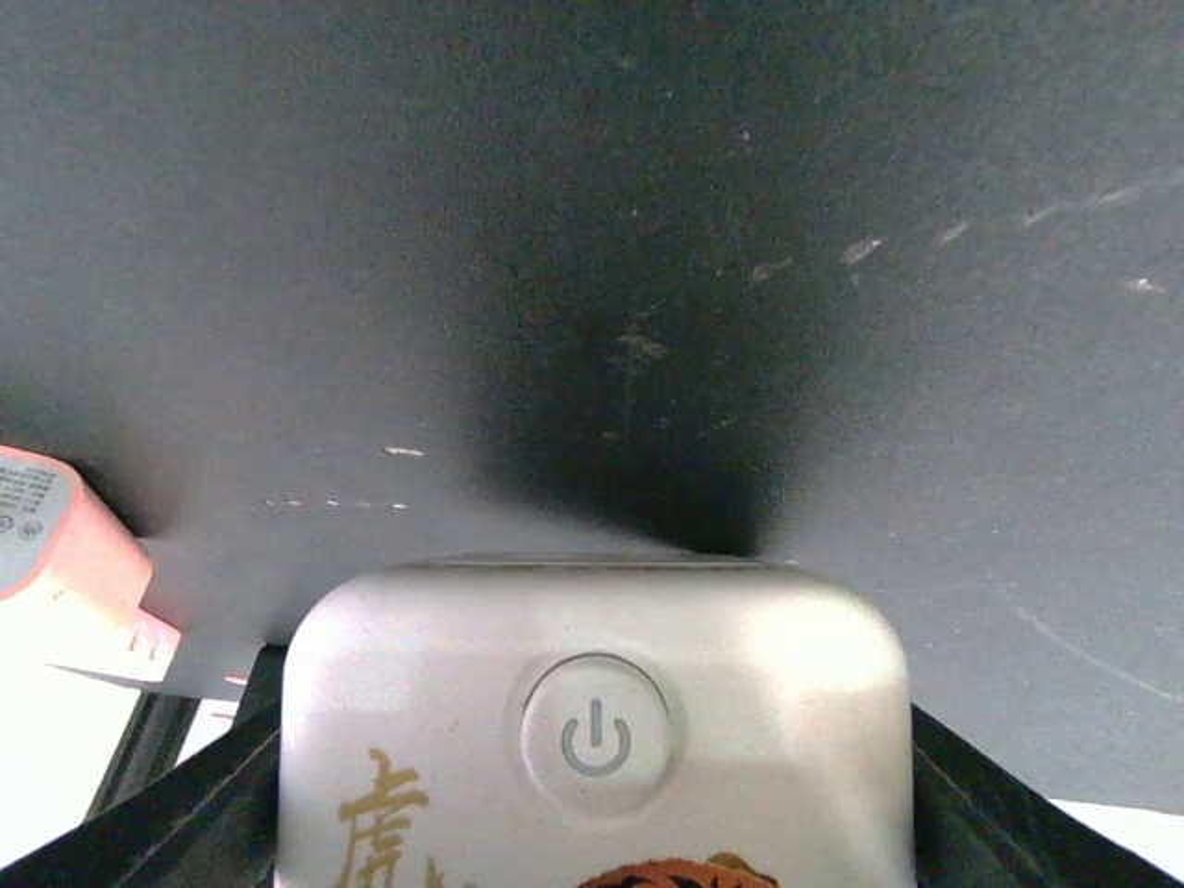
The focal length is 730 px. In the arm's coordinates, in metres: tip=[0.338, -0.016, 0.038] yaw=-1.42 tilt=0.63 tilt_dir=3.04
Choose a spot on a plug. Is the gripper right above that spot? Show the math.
Plug: at (78, 589)
Spot straight below the gripper: (631, 514)
Error right in the image ≈ -0.095 m
Error up in the image ≈ -0.022 m
Image right, in the arm's axes = (cos(yaw), sin(yaw)) = (cos(-1.42), sin(-1.42)) = (0.150, -0.989)
Image up, in the arm's axes = (-sin(yaw), cos(yaw)) = (0.989, 0.150)
Move = error right × image right + error up × image up = -0.095 × (0.150, -0.989) + (-0.022) × (0.989, 0.150) = (-0.036, 0.091) m
New position = tip + move = (0.338, -0.016) + (-0.036, 0.091) = (0.302, 0.075) m
Distance to move = √((-0.036)² + 0.091²) = 0.098 m
Lined up (within 0.02 m)? 0.098 ≥ 0.02, so no
